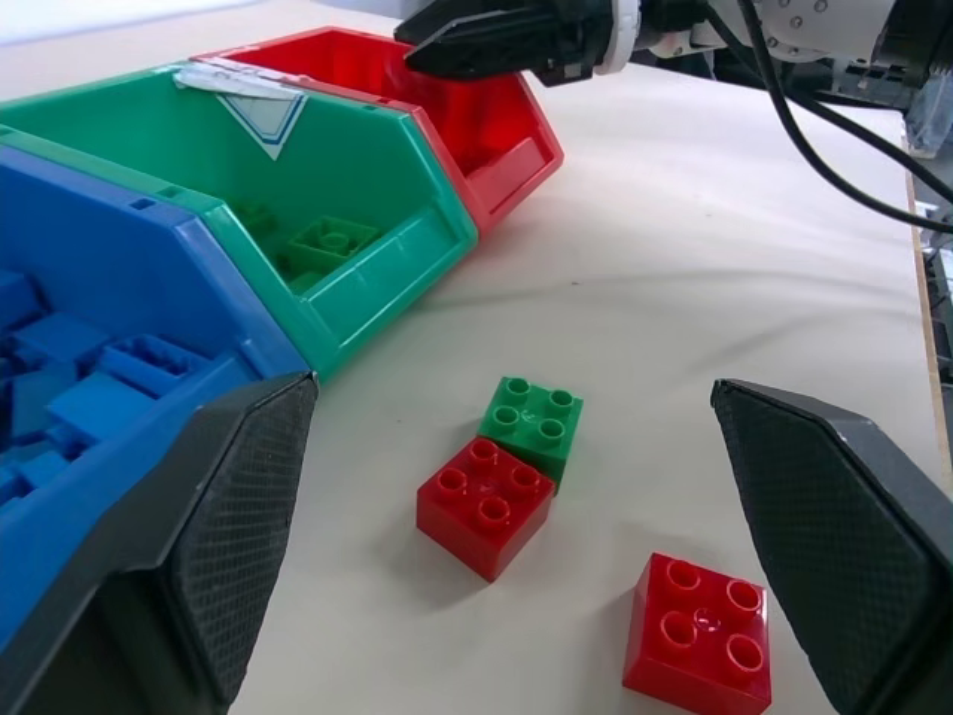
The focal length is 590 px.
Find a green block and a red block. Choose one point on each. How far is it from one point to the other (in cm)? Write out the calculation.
Green block: at (530, 420), depth ≈ 20.6 cm
Red block: at (484, 505), depth ≈ 17.6 cm
Gap in the image plane ≈ 2.8 cm
Depth gap = 20.6 - 17.6 = 3.0 cm
Total distance = sqrt(gap in the image plane^2 + depth gap^2) = sqrt(2.8^2 + 3.0^2) = 4.1 cm
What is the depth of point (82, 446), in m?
0.17
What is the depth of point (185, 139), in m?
0.28
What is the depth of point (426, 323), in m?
0.28
